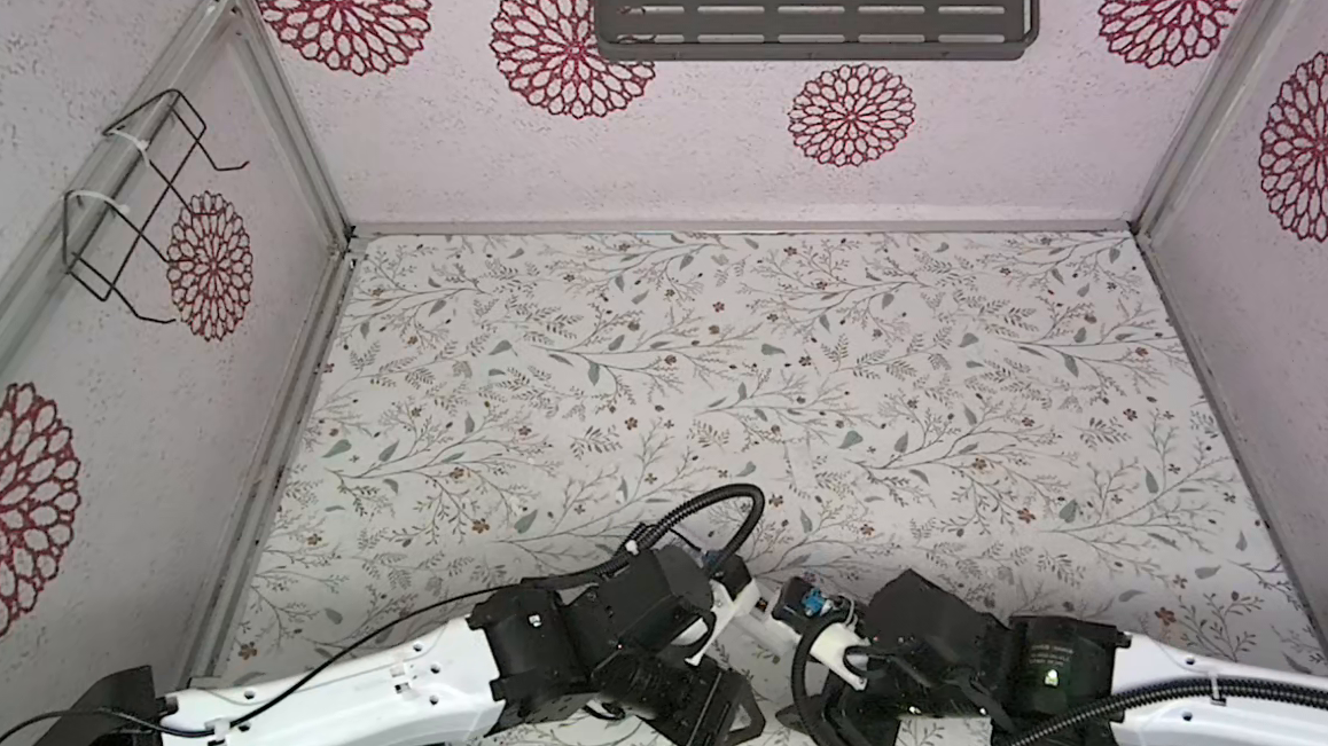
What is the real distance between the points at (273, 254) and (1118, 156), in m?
1.150
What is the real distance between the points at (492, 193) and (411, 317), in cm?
22.1
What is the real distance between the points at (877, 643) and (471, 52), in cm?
83.2
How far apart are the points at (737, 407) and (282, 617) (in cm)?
54.0
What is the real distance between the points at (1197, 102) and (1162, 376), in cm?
36.0
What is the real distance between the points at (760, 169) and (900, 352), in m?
0.332
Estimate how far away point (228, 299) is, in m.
1.011
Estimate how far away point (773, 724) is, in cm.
81.6
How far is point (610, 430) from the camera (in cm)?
102.1
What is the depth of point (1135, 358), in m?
1.093
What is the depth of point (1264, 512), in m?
1.004
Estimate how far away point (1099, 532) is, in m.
0.944
